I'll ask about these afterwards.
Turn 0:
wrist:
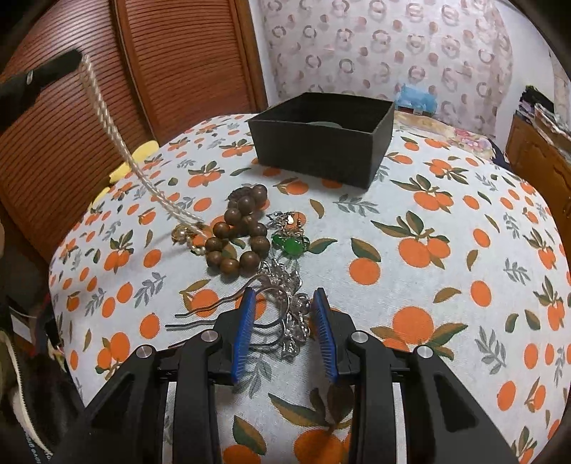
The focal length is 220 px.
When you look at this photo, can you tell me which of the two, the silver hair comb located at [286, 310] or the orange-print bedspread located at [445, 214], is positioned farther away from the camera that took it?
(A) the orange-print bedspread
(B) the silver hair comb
A
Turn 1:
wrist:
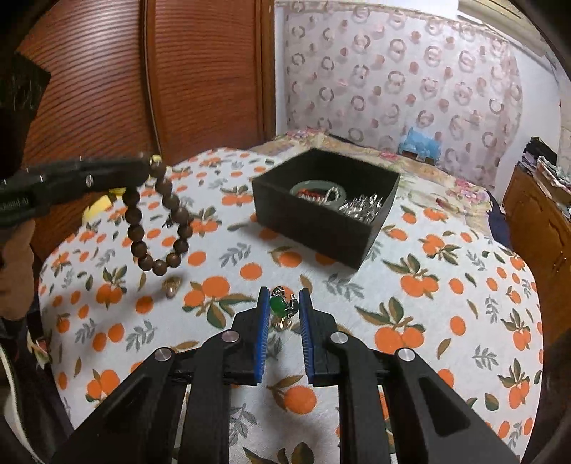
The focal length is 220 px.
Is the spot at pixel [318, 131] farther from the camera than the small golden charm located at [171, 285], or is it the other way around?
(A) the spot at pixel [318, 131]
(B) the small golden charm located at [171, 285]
A
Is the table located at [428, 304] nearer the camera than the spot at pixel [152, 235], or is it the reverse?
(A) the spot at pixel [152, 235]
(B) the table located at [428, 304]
B
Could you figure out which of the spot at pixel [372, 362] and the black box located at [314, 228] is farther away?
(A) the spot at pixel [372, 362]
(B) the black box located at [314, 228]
B
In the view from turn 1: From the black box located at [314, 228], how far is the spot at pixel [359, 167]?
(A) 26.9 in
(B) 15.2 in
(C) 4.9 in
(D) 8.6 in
C
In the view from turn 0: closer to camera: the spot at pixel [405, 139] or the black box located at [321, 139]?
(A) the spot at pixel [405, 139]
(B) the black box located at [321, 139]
B
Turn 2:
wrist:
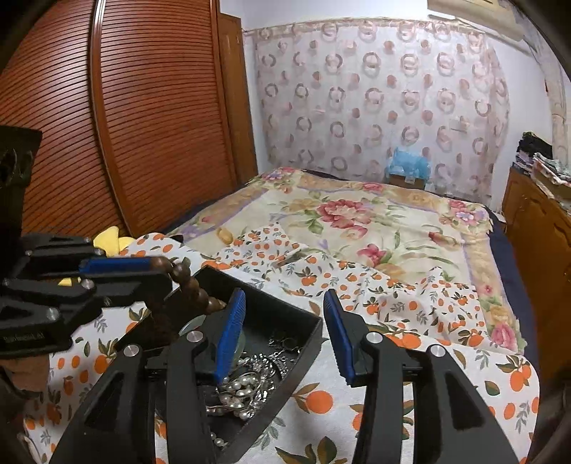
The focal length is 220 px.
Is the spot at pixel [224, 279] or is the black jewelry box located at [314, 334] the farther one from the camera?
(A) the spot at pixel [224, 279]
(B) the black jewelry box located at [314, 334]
A
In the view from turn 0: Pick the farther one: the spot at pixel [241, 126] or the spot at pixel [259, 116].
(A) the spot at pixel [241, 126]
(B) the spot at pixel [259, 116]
A
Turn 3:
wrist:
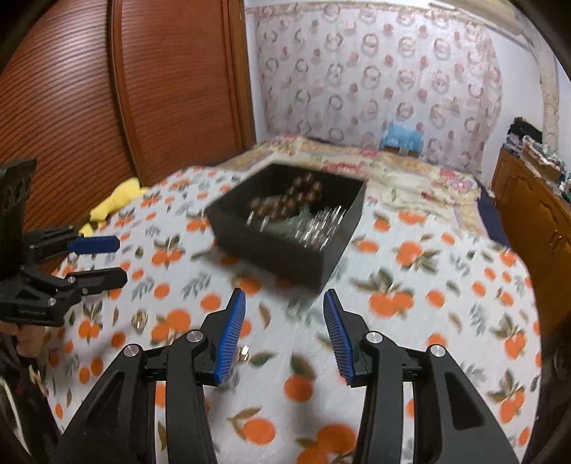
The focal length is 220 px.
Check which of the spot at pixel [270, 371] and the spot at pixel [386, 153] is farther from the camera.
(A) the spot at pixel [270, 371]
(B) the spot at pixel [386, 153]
B
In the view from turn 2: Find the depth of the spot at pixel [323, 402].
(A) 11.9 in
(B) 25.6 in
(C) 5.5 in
C
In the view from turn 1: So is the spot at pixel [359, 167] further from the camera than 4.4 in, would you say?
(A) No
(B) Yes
B
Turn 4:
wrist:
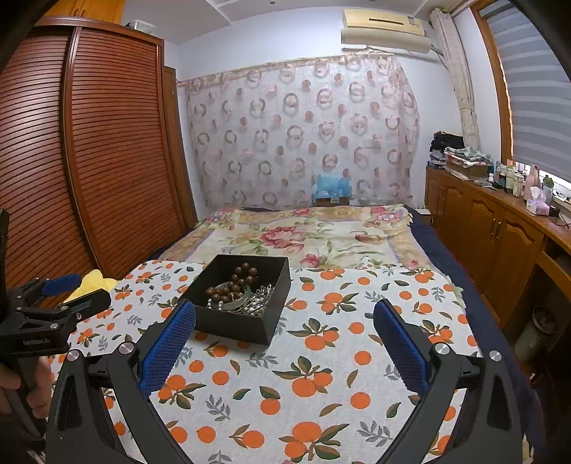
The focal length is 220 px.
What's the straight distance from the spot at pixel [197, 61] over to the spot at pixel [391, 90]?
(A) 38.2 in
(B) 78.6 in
B
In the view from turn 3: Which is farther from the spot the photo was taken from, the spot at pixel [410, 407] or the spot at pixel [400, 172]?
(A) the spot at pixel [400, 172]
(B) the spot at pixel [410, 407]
A
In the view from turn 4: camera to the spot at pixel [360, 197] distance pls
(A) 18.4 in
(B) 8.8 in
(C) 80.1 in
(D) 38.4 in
C
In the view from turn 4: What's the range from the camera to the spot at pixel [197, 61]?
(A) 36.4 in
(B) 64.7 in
B
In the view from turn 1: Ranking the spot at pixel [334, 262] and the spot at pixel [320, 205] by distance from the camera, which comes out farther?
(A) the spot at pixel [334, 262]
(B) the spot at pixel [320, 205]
A
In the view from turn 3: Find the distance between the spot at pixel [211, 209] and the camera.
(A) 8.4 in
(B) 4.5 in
A
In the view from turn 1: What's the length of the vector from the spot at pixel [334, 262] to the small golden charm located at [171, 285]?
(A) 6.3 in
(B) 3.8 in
A
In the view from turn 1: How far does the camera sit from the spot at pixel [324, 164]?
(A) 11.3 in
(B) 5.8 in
A
